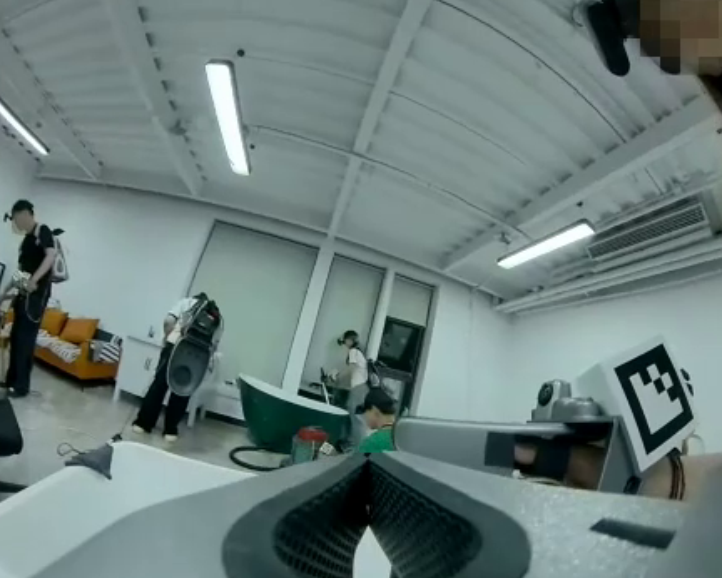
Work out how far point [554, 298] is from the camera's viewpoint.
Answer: about 3.01 m
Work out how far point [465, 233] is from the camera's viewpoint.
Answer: about 3.06 m
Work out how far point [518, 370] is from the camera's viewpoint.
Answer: about 3.55 m
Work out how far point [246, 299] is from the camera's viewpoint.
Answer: about 3.26 m
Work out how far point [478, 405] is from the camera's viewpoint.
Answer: about 3.56 m
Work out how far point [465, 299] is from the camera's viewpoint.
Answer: about 3.98 m
